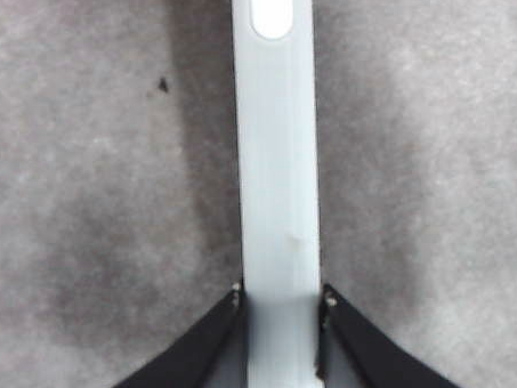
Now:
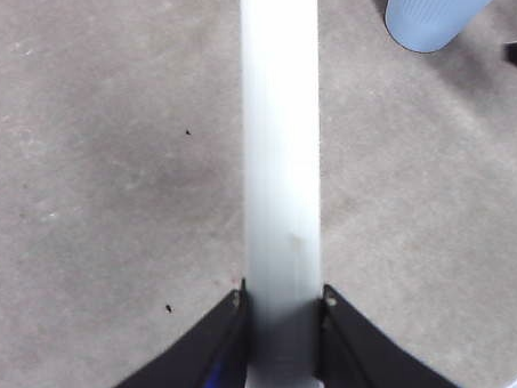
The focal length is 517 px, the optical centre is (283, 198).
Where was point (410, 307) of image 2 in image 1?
out of view
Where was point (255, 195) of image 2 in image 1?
moved
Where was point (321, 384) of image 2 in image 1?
moved
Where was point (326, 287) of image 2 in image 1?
on the gripper
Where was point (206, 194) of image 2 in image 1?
[178, 266]
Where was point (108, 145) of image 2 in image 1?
out of view
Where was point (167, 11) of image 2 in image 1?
out of view
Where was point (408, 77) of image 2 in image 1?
out of view
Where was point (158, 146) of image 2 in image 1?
[77, 111]
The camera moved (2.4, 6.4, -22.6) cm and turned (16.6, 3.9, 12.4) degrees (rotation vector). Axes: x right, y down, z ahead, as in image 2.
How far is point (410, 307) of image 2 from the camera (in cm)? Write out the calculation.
Same point in image 1: out of view, so can't triangulate
Depth ≈ 33.9 cm
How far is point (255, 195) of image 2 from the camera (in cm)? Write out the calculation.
Same point in image 1: it moved, so can't triangulate
Depth ≈ 11.8 cm
